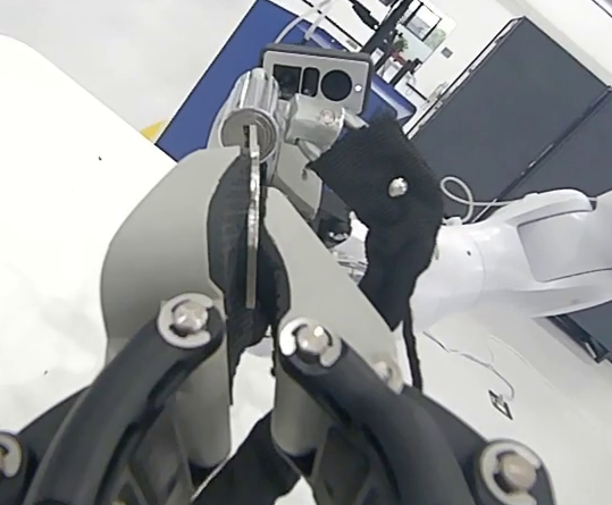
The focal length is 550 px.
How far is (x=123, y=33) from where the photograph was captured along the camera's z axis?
3115 millimetres

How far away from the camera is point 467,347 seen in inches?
123.60

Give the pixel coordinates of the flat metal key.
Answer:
(252,207)

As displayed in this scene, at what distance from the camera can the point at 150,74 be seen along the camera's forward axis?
2.90 m

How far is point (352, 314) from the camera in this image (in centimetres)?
10.2

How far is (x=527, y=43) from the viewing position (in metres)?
3.69

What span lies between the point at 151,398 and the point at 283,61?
25.4 cm

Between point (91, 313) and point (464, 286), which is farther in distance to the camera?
point (464, 286)

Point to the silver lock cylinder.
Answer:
(244, 119)

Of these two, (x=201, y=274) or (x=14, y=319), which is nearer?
(x=201, y=274)

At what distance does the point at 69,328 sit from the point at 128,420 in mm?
363

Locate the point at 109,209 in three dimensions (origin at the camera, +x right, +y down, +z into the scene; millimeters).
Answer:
(-206, -44, 554)

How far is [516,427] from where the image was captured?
2773mm

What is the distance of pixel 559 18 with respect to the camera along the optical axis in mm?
6552

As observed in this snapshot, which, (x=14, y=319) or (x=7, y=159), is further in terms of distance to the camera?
(x=7, y=159)

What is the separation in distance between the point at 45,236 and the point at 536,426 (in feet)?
9.89

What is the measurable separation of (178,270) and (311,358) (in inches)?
1.17

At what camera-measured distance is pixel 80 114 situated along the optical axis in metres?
0.66

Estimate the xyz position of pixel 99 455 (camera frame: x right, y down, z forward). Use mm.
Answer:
(-28, 27, 73)
